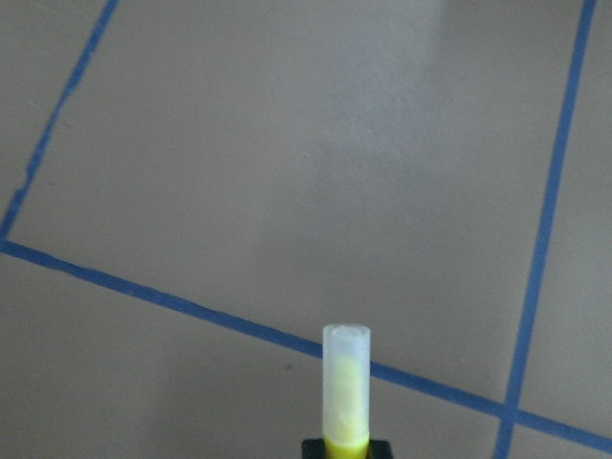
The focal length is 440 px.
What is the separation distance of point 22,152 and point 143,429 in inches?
9.39

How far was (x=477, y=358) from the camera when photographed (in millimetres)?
322

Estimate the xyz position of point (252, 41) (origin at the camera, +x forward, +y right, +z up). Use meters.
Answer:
(0.380, -0.047, 0.160)

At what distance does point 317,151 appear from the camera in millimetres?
357

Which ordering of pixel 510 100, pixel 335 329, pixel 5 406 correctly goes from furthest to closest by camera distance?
pixel 510 100 > pixel 5 406 > pixel 335 329

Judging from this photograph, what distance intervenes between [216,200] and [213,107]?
8.0 centimetres

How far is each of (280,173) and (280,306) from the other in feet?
0.34

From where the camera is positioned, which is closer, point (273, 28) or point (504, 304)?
point (504, 304)

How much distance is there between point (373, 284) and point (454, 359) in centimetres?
7.9

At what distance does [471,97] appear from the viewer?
0.37 metres

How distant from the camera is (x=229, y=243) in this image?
34.1 centimetres

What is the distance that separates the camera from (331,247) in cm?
34.0

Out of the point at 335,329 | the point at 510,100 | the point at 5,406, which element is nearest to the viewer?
the point at 335,329

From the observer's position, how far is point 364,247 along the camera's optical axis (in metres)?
0.34

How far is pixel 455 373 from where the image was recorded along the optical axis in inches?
12.57

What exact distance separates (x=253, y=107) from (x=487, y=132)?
0.631 ft

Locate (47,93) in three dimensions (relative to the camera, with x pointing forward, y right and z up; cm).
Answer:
(36.9, -21.8, 11.3)

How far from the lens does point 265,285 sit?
33.3 centimetres

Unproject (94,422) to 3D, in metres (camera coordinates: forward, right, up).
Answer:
(0.312, -0.151, -0.137)

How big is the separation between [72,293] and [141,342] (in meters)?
0.07

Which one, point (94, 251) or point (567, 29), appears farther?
point (567, 29)

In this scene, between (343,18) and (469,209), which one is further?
(343,18)

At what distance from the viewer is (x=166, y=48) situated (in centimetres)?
37.9
